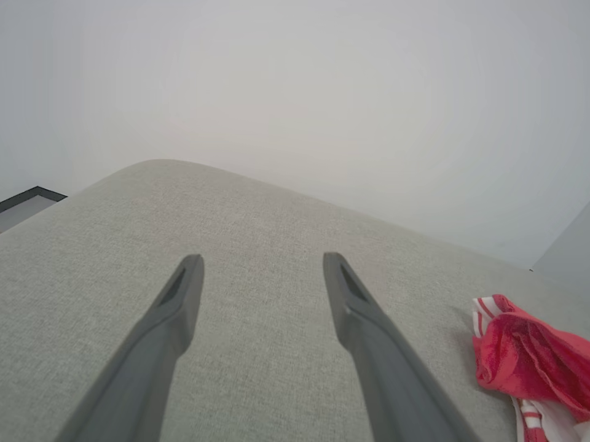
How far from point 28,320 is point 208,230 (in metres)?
0.18

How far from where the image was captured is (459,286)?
0.38m

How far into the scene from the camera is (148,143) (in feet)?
2.50

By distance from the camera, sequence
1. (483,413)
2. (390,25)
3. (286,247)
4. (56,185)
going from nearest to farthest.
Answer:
(483,413) < (286,247) < (390,25) < (56,185)

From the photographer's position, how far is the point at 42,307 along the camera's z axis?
21.0 cm

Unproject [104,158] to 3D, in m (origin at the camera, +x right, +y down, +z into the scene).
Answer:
(-0.545, -0.179, 0.807)

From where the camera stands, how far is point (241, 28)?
1.984 ft

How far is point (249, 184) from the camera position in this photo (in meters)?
0.49

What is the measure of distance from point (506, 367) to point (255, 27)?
672 mm

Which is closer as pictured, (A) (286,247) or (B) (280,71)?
(A) (286,247)

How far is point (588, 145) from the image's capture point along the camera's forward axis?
62.7cm

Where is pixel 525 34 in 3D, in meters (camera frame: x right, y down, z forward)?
(0.412, -0.333, 0.544)

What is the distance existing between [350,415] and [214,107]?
66.7cm

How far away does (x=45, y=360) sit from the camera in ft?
0.60

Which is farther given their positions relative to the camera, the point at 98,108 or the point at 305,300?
the point at 98,108

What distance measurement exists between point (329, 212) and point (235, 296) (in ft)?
0.80

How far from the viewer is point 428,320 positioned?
1.006 feet

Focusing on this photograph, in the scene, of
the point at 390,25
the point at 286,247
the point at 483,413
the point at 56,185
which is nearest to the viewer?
the point at 483,413

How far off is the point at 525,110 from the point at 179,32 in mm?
733

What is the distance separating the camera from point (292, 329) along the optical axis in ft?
0.83

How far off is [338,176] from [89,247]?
0.56 metres

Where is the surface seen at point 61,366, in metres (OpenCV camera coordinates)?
(-0.153, 0.096, 0.182)
